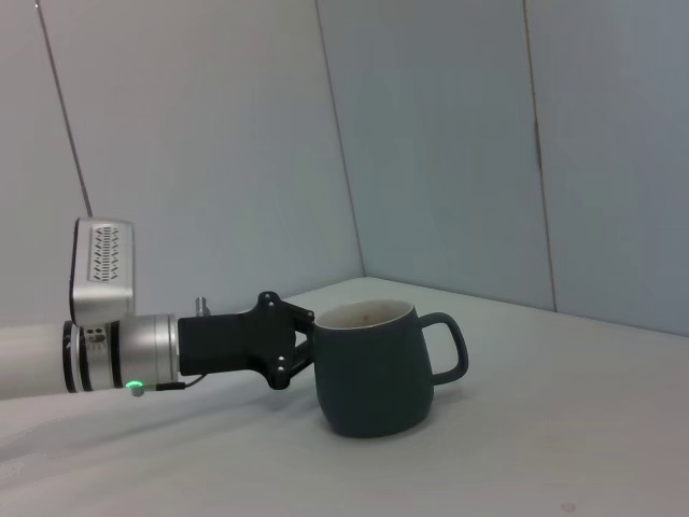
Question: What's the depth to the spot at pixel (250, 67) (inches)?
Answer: 38.6 inches

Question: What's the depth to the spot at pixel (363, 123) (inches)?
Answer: 38.7 inches

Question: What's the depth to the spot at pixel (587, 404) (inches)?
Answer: 20.2 inches

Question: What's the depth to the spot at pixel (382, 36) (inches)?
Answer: 35.1 inches

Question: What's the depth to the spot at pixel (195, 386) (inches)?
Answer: 27.7 inches

